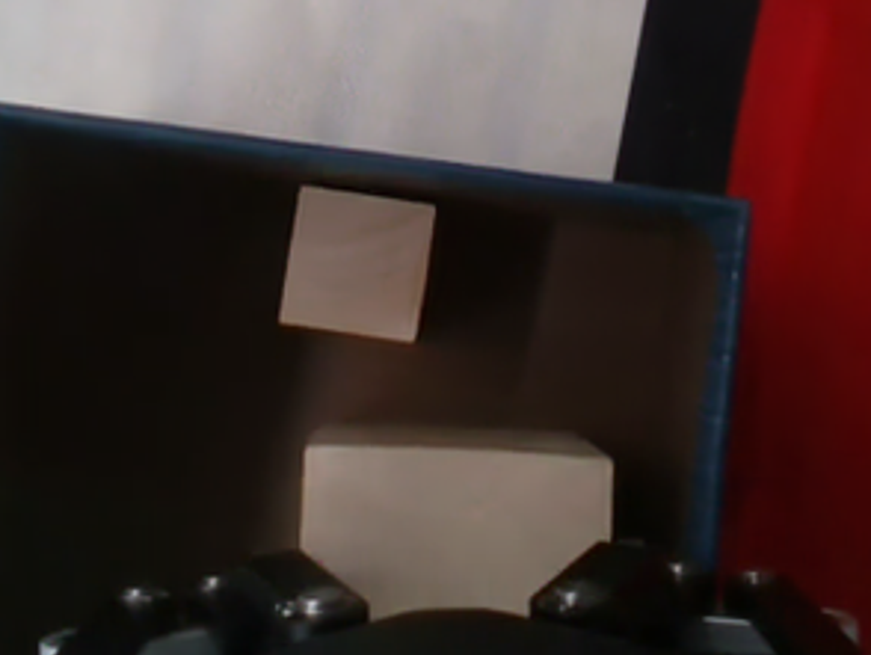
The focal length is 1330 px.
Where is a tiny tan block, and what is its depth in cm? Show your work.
Position in the image: (362, 235)
Opposite edges: (291, 254), (426, 274)
Apparent size = √((426 − 291)² + (274 − 254)²) = 136 px
True size ≈ 2.9 cm
Distance from the camera = focal length × true size ÷ apparent size = 1330 × 2.9 ÷ 136 = 28.4 cm
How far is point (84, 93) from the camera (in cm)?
31.8
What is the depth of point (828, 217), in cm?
32.2
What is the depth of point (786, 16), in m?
0.326
